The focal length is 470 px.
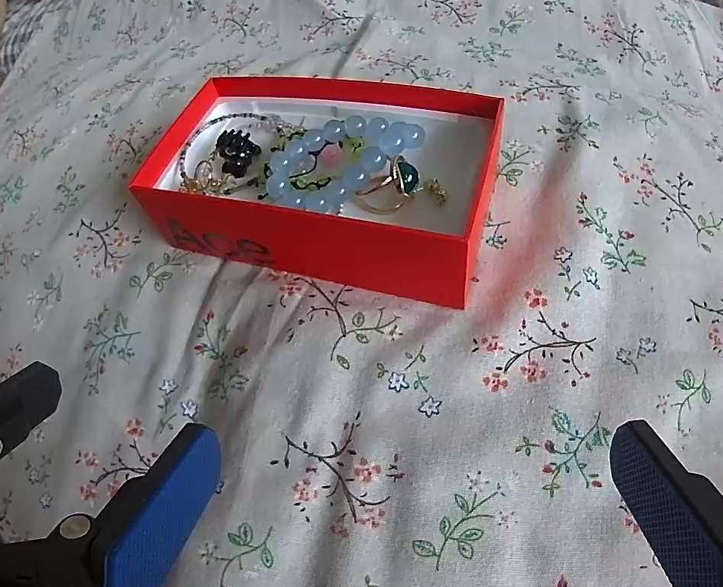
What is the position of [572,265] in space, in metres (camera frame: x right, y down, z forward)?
(0.106, -0.015, 0.220)

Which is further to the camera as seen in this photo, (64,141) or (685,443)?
(64,141)

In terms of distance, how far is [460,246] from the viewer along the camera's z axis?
176mm

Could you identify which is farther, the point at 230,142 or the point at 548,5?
the point at 548,5

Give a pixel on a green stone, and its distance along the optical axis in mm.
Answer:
[403, 183], 202 mm

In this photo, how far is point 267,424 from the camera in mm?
205

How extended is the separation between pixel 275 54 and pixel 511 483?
38.4 cm

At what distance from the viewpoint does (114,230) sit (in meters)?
0.280

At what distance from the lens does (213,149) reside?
0.846 feet

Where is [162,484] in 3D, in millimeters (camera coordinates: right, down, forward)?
(-40, 37, 81)

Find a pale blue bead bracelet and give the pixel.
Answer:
[332, 172]

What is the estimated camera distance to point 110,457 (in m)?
0.208

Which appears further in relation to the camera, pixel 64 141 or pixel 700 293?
pixel 64 141

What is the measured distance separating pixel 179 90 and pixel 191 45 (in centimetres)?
10.6

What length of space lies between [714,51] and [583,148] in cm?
25.2

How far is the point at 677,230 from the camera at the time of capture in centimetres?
22.7

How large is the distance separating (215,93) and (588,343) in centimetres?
26.0

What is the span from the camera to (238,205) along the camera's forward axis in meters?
0.203

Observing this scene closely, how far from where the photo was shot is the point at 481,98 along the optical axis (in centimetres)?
21.4
